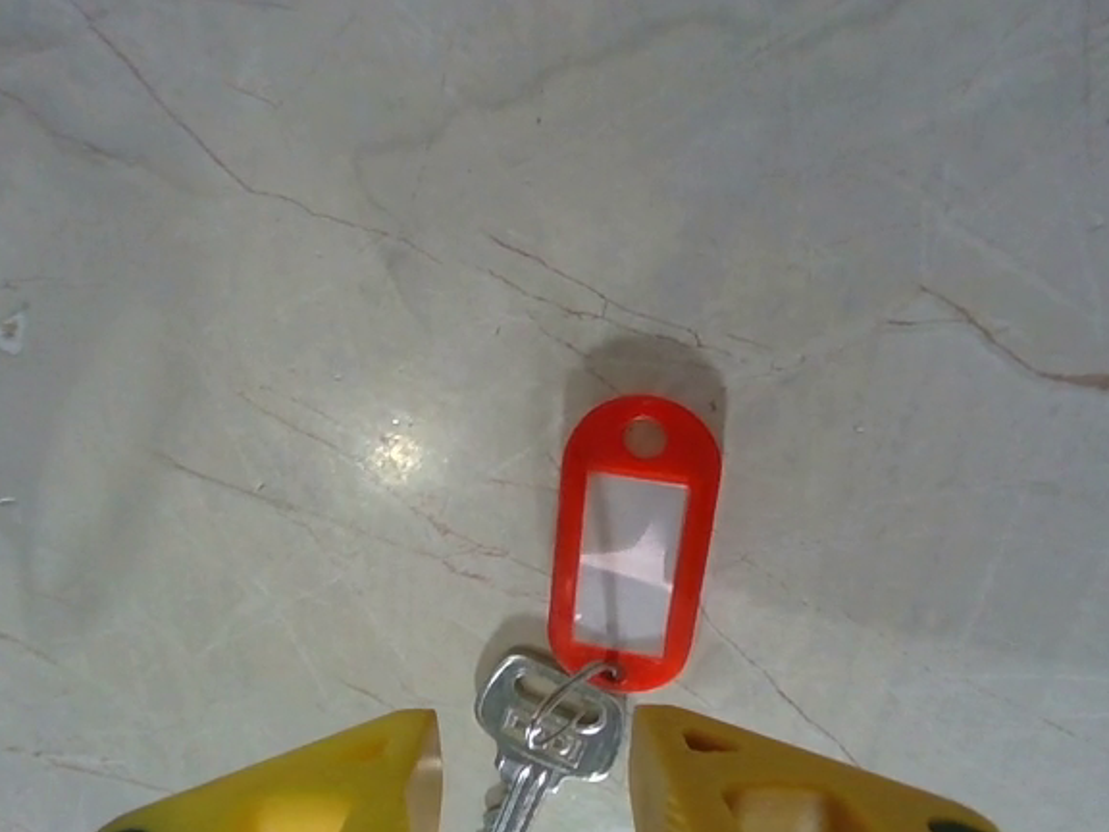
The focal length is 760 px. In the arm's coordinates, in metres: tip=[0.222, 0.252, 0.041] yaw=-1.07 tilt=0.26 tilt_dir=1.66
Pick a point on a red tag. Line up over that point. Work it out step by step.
Red tag: at (638, 505)
Spot straight below the gripper: (575, 622)
Offset right in the image ≈ 0.009 m
Offset up in the image ≈ 0.021 m
Image right, in the arm's axes = (cos(yaw), sin(yaw)) = (cos(-1.07), sin(-1.07)) = (0.480, -0.877)
Image up, in the arm's axes = (-sin(yaw), cos(yaw)) = (0.877, 0.480)
Move = offset right * image right + offset up * image up = 0.009 * (0.480, -0.877) + 0.021 * (0.877, 0.480) = (0.023, 0.002) m
Goal = tip + move = (0.222, 0.252) + (0.023, 0.002) = (0.245, 0.254) m
Distance to move = sqrt(0.023^2 + 0.002^2) = 0.023 m
Lined up before the move (within 0.02 m)? 0.023 >= 0.02, so no
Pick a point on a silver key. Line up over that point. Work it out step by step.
Silver key: at (570, 740)
Spot straight below the gripper: (575, 622)
Offset right in the image ≈ -0.001 m
Offset up in the image ≈ -0.025 m
Image right, in the arm's axes = (cos(yaw), sin(yaw)) = (cos(-1.07), sin(-1.07)) = (0.480, -0.877)
Image up, in the arm's axes = (-sin(yaw), cos(yaw)) = (0.877, 0.480)
Move = offset right * image right + offset up * image up = -0.001 * (0.480, -0.877) + (-0.025) * (0.877, 0.480) = (-0.022, -0.011) m
Goal = tip + move = (0.222, 0.252) + (-0.022, -0.011) = (0.200, 0.241) m
Distance to move = sqrt((-0.022)^2 + (-0.011)^2) = 0.025 m
Lined up before the move (within 0.02 m)? 0.025 >= 0.02, so no
